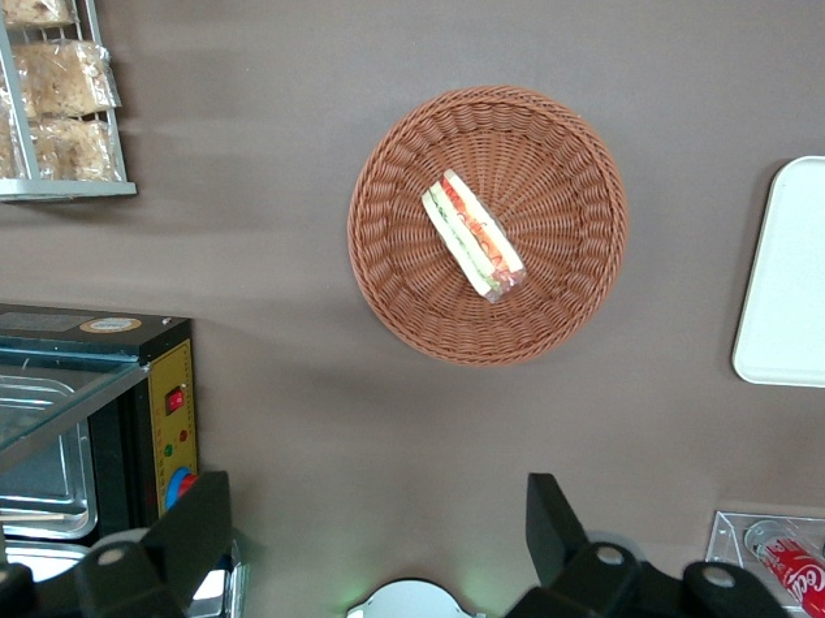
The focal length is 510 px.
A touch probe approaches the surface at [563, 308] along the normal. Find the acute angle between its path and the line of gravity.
53°
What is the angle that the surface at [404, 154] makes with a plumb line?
32°
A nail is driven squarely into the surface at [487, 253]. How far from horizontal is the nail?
49°
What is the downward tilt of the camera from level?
76°
